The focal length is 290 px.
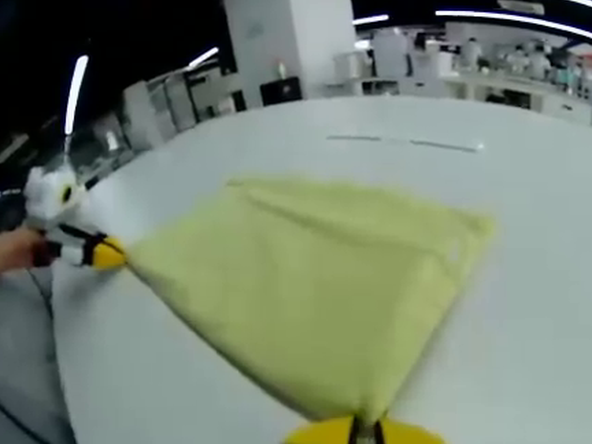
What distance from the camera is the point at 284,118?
901 millimetres

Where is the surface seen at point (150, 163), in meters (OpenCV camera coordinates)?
(-0.565, -0.245, 0.996)

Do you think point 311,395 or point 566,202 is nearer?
point 311,395

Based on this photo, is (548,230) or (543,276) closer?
(543,276)

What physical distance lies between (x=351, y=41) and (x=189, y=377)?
12.472ft

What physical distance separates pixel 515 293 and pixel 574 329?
0.047m

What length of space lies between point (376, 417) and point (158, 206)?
1.576ft

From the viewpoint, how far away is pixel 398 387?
0.368ft

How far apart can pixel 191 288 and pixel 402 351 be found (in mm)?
178

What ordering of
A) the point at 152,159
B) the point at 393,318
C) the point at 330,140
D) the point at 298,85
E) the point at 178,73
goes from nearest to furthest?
the point at 393,318 → the point at 330,140 → the point at 152,159 → the point at 298,85 → the point at 178,73

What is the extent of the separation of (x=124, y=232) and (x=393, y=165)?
0.443 metres

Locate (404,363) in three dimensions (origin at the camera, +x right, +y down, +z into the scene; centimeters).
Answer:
(5.1, 6.8, 11.9)

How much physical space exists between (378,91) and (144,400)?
3054mm

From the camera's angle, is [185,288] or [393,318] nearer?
[393,318]

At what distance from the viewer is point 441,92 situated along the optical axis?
6.479 feet

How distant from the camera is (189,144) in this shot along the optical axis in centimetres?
102.0

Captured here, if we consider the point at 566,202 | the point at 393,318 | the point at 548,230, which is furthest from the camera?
the point at 566,202

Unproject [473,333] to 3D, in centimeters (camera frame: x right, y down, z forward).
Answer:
(9.4, 5.8, 12.4)

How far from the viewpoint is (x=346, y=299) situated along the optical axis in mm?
163

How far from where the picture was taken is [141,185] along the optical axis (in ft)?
2.308

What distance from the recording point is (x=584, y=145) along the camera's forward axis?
1.221 ft

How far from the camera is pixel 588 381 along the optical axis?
0.070m

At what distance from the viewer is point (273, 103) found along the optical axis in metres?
2.807
